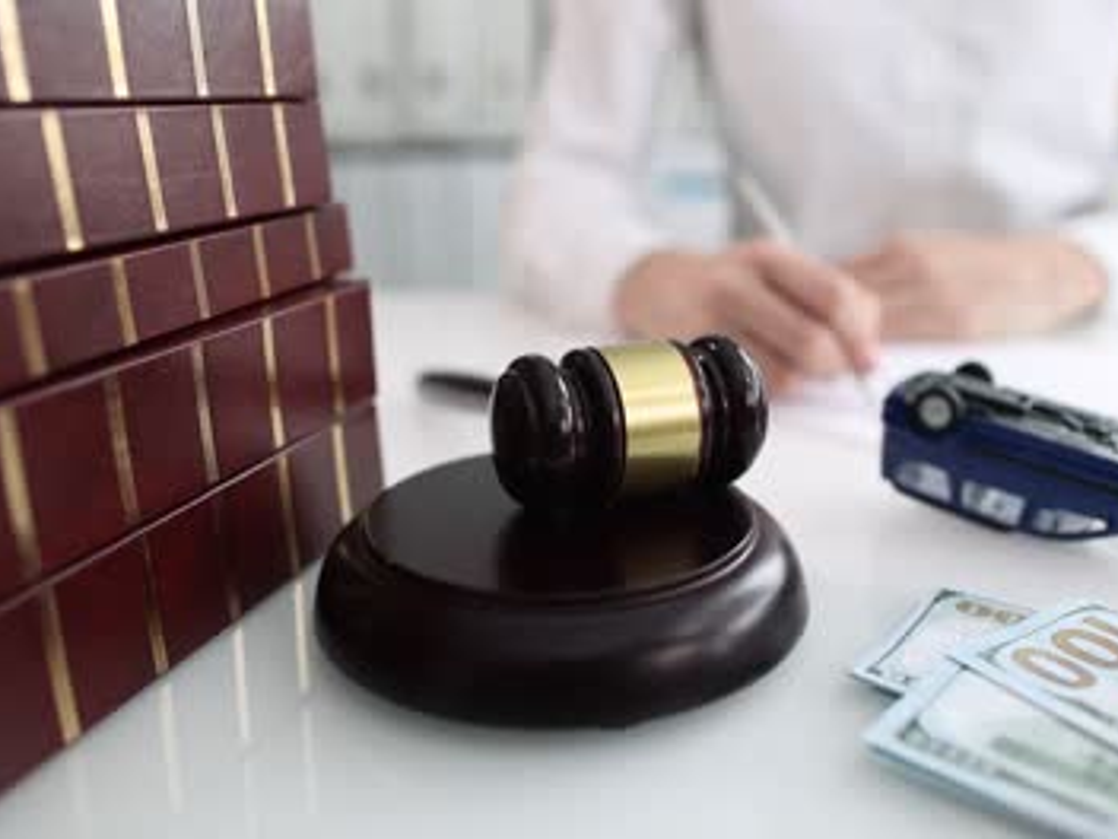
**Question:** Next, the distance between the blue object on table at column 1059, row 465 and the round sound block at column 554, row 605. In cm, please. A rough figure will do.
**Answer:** 16

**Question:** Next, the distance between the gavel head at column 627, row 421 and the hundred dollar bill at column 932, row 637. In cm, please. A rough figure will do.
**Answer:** 9

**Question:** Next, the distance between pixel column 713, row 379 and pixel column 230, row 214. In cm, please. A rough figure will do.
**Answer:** 13

